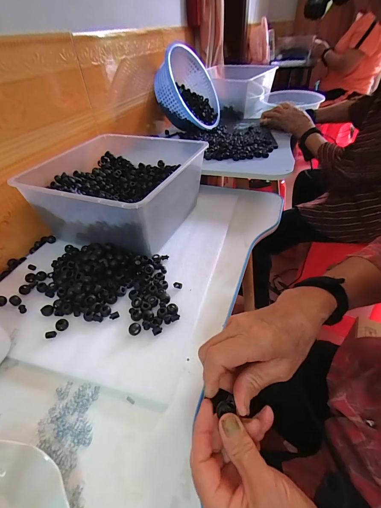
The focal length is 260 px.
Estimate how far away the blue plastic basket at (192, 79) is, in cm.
92.7
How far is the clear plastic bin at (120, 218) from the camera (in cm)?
58.5
